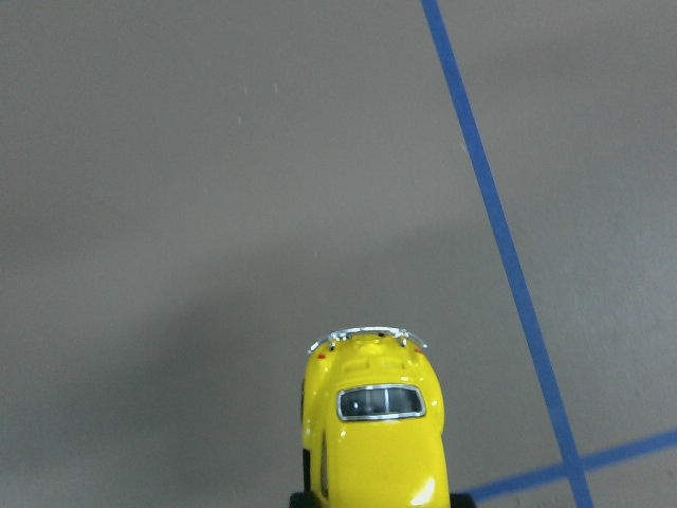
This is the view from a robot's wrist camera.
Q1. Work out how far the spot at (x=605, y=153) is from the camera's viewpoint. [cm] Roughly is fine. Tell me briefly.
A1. In camera coordinates, the spot at (x=605, y=153) has a depth of 32 cm.

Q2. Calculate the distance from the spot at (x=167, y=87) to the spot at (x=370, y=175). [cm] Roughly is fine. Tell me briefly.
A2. Measured in 3D, the distance from the spot at (x=167, y=87) to the spot at (x=370, y=175) is 14 cm.

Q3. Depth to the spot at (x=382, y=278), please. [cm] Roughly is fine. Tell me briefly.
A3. From where the picture was taken, the spot at (x=382, y=278) is about 30 cm away.

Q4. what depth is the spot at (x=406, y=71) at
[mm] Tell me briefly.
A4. The depth of the spot at (x=406, y=71) is 317 mm.

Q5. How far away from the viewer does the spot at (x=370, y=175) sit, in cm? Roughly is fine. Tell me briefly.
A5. From the viewpoint of this photo, the spot at (x=370, y=175) is 31 cm away.

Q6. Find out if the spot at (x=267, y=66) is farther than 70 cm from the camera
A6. nope

